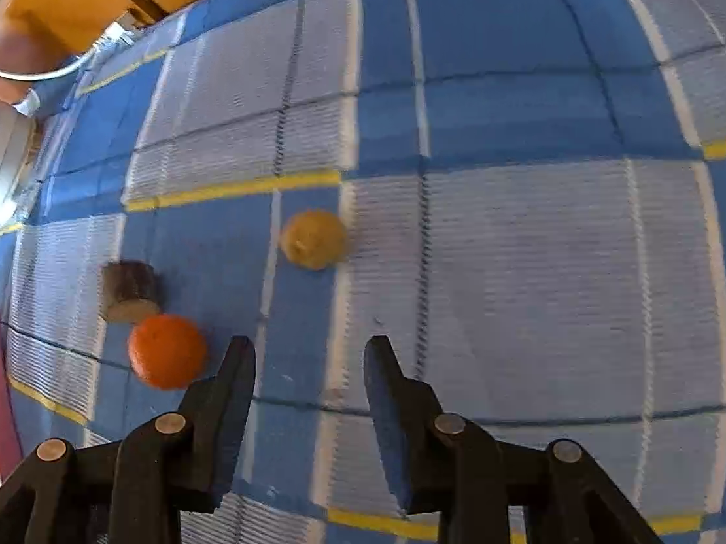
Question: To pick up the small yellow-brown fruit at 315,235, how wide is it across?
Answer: About 2.8 centimetres, judging by the image.

